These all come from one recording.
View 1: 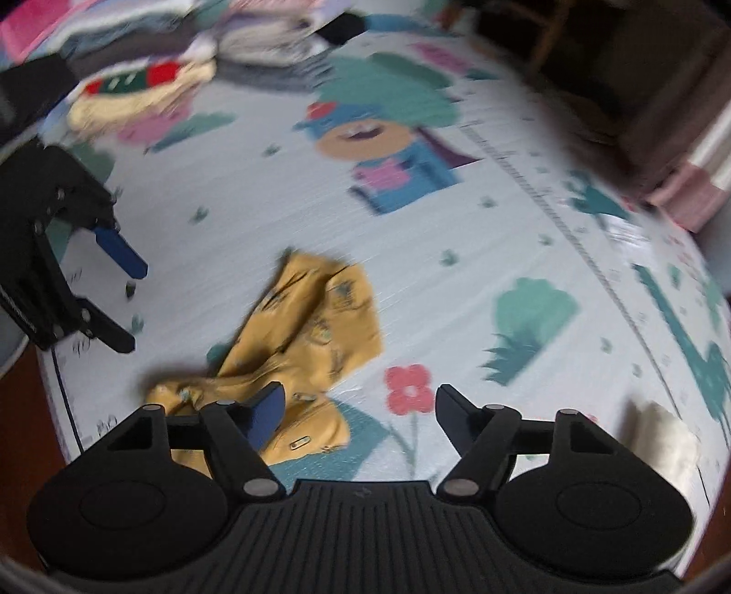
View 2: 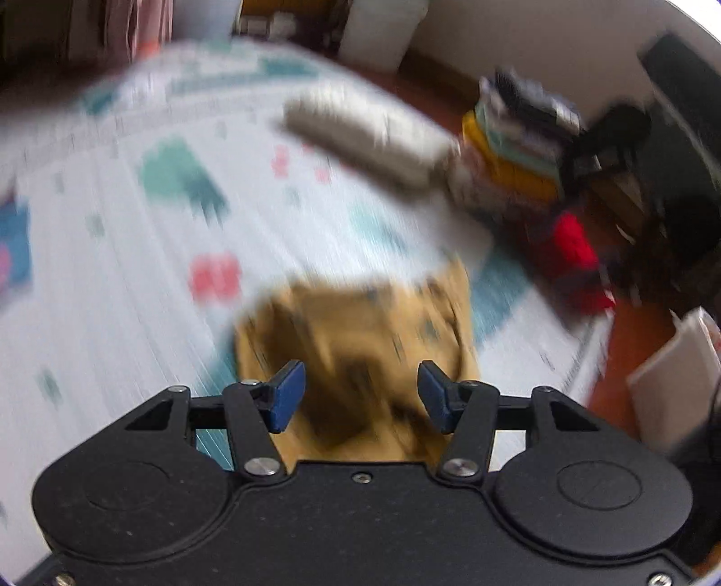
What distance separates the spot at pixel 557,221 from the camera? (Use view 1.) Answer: 50.1 cm.
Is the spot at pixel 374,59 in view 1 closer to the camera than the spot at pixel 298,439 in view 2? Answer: No.
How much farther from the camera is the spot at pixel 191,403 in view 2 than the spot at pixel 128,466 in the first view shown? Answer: 2.9 cm.
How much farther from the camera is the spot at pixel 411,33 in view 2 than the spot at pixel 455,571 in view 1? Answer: 103.5 cm.
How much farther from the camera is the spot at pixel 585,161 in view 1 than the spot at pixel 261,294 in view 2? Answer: 31.0 cm.
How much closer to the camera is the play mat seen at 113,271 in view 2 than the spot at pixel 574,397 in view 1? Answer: 9.6 cm.
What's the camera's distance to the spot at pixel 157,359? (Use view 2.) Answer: 24.3 cm.
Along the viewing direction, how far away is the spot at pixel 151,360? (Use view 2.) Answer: 24.1 cm.
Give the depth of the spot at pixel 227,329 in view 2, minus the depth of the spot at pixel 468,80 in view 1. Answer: -38.4 cm.
